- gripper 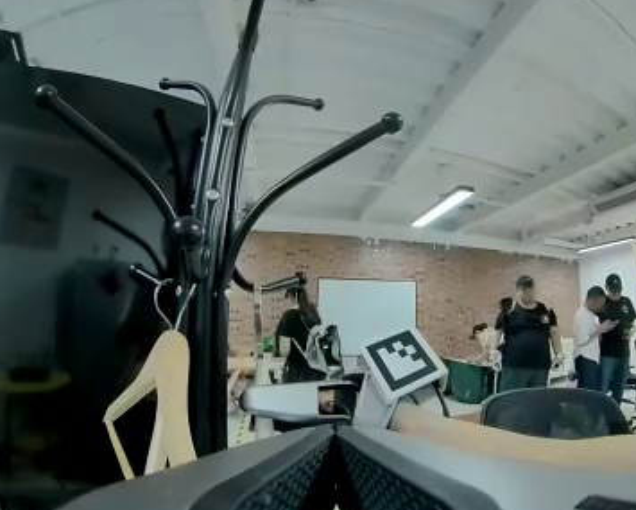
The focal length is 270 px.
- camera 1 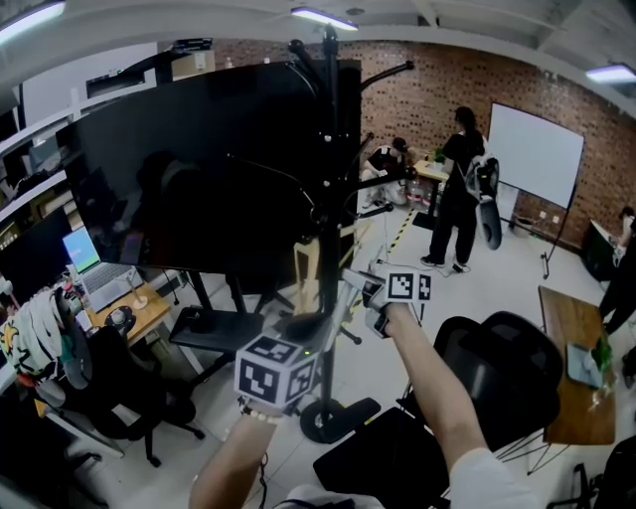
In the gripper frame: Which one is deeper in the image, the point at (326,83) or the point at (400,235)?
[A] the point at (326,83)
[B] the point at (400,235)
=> B
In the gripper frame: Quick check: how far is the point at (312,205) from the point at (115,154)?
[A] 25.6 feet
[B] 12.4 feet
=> B
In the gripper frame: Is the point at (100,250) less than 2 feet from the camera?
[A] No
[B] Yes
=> B
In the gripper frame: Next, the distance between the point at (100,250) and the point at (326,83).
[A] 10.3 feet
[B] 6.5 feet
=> B
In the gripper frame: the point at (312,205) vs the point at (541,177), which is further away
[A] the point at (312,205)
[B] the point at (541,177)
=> A
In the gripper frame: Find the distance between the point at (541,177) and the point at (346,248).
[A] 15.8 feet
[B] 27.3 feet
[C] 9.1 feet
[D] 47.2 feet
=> C
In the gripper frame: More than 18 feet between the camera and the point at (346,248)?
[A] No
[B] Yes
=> A
